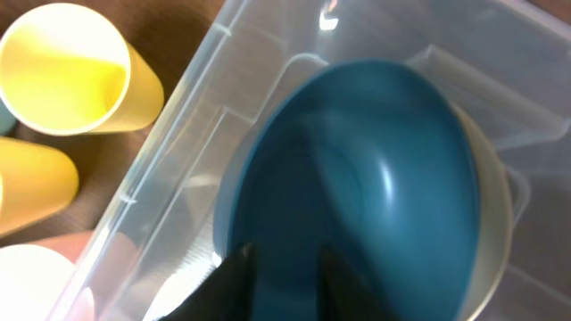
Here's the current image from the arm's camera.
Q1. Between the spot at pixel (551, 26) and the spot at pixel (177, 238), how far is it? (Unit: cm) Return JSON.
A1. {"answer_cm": 37.9}

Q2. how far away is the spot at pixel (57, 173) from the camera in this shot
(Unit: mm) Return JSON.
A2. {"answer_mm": 219}

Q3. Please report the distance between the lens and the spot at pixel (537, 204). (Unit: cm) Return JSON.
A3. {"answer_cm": 25.6}

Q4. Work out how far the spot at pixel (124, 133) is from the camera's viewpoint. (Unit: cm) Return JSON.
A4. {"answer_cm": 24.8}

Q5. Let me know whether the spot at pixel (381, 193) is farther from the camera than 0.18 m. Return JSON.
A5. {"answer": false}

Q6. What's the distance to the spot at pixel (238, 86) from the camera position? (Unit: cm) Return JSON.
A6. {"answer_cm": 25.1}

